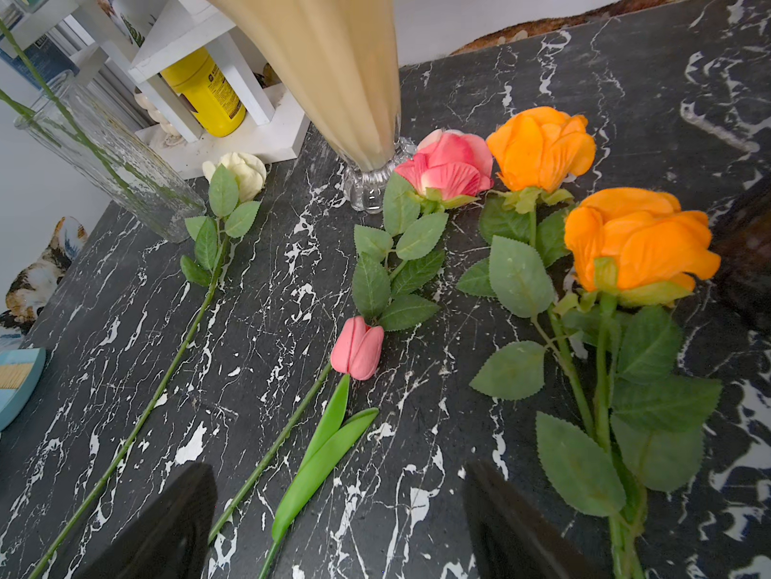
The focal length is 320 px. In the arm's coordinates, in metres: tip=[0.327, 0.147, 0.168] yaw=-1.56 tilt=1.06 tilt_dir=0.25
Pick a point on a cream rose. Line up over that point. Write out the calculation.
Cream rose: pixel (240, 173)
Where the gripper would land: (440, 495)
Offset right in the picture ≈ -0.191 m
Offset up in the picture ≈ 0.331 m
Picture right, in the arm's axes = (cos(yaw), sin(yaw)) = (cos(-1.56), sin(-1.56)) = (0.011, -1.000)
Picture up, in the arm's axes = (-sin(yaw), cos(yaw)) = (1.000, 0.011)
Move = offset right × picture right + offset up × picture up = -0.191 × (0.011, -1.000) + 0.331 × (1.000, 0.011) = (0.329, 0.195) m
New position = tip + move = (0.327, 0.147) + (0.329, 0.195) = (0.656, 0.342) m
Length of the move = √(0.329² + 0.195²) = 0.382 m
Already lined up (within 0.02 m)? 0.382 ≥ 0.02, so no
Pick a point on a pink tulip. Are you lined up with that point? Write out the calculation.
Pink tulip: pixel (356, 348)
Where the gripper would land: (440, 495)
Offset right in the picture ≈ -0.043 m
Offset up in the picture ≈ 0.090 m
Picture right, in the arm's axes = (cos(yaw), sin(yaw)) = (cos(-1.56), sin(-1.56)) = (0.011, -1.000)
Picture up, in the arm's axes = (-sin(yaw), cos(yaw)) = (1.000, 0.011)
Move = offset right × picture right + offset up × picture up = -0.043 × (0.011, -1.000) + 0.090 × (1.000, 0.011) = (0.090, 0.044) m
New position = tip + move = (0.327, 0.147) + (0.090, 0.044) = (0.417, 0.191) m
Length of the move = √(0.090² + 0.044²) = 0.100 m
Lined up (within 0.02 m)? 0.100 ≥ 0.02, so no
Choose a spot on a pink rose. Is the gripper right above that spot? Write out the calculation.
Pink rose: pixel (446, 163)
Where the gripper would land: (440, 495)
Offset right in the picture ≈ 0.047 m
Offset up in the picture ≈ 0.223 m
Picture right, in the arm's axes = (cos(yaw), sin(yaw)) = (cos(-1.56), sin(-1.56)) = (0.011, -1.000)
Picture up, in the arm's axes = (-sin(yaw), cos(yaw)) = (1.000, 0.011)
Move = offset right × picture right + offset up × picture up = 0.047 × (0.011, -1.000) + 0.223 × (1.000, 0.011) = (0.224, -0.045) m
New position = tip + move = (0.327, 0.147) + (0.224, -0.045) = (0.551, 0.102) m
Length of the move = √(0.224² + (-0.045)²) = 0.228 m
Lined up (within 0.02 m)? 0.228 ≥ 0.02, so no
